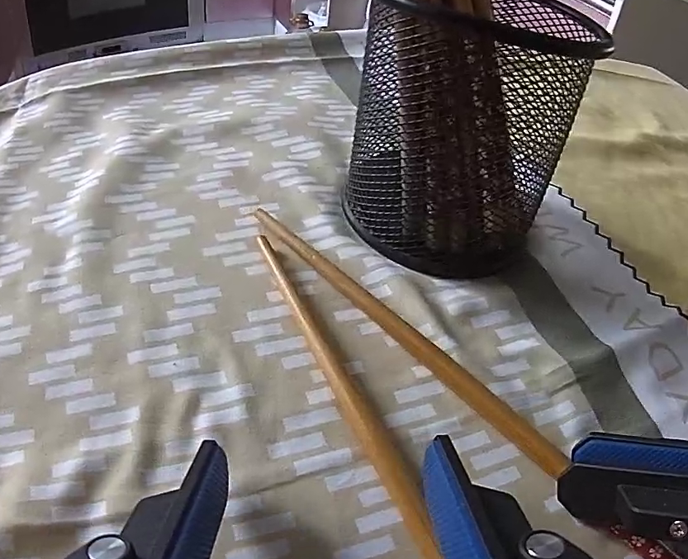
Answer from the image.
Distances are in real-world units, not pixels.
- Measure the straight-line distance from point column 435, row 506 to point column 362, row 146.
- 0.13m
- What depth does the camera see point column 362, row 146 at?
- 0.19m
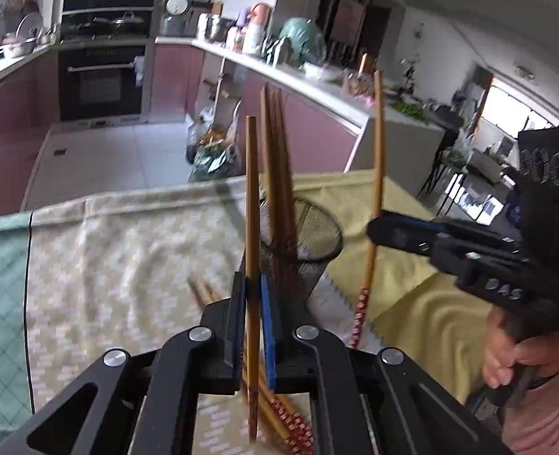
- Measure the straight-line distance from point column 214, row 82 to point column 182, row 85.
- 0.58m
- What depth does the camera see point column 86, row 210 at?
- 0.29m
